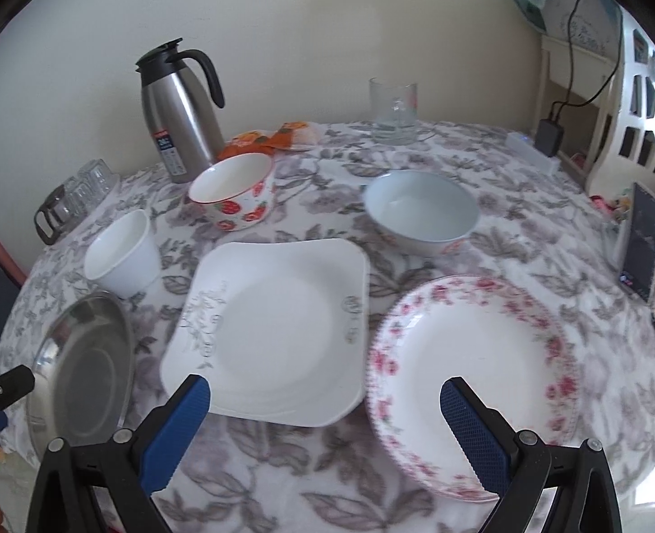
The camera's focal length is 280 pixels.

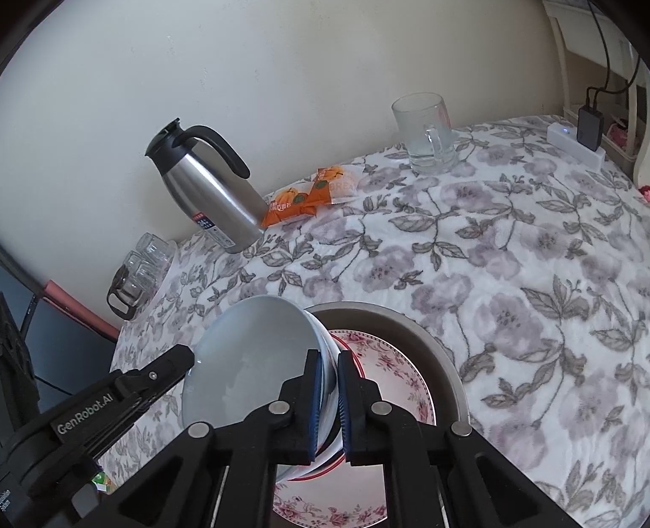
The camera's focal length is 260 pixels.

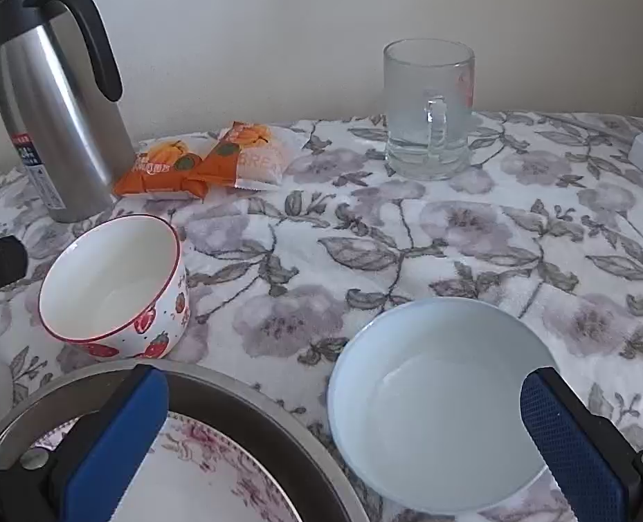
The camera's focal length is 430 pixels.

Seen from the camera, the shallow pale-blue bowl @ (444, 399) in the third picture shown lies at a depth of 210 millimetres.
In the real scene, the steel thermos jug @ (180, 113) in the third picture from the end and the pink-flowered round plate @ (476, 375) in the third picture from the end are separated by 540 millimetres, point to point.
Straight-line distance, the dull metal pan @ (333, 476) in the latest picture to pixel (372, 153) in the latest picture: 330 millimetres.
